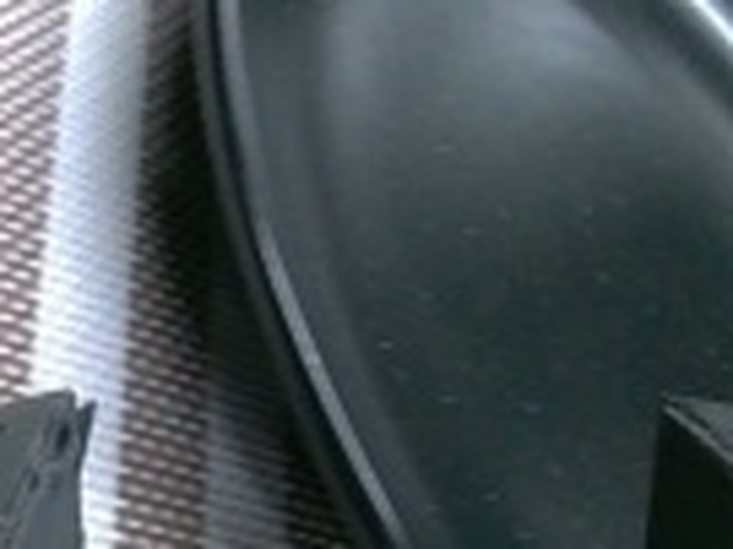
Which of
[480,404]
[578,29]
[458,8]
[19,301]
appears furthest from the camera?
[578,29]

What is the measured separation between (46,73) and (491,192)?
77 millimetres

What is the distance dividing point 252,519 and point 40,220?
4.2 centimetres

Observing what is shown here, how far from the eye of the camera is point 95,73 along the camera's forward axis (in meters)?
0.149

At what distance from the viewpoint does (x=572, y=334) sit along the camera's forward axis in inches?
7.46

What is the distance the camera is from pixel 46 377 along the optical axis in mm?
123

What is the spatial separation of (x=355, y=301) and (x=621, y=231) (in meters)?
0.073

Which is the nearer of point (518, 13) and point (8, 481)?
point (8, 481)

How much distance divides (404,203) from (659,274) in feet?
0.201

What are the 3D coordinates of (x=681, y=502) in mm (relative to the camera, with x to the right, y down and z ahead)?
(25, 19, 97)

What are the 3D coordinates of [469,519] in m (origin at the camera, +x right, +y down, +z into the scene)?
(0.013, 0.031, 0.148)

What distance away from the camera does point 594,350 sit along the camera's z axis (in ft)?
0.629

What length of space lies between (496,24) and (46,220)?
0.104m

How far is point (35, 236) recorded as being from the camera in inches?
5.16

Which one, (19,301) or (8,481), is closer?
(8,481)

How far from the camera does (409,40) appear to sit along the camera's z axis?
0.193 meters

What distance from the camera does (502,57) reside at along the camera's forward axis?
0.209 metres

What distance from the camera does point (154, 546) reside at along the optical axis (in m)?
0.122

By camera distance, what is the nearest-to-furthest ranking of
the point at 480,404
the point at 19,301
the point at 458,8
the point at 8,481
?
the point at 8,481 < the point at 19,301 < the point at 480,404 < the point at 458,8

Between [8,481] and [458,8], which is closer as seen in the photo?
[8,481]

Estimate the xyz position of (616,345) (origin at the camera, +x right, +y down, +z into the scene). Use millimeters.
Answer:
(40, 12, 196)

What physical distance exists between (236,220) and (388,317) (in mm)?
62

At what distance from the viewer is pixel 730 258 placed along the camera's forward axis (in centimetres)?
23.3
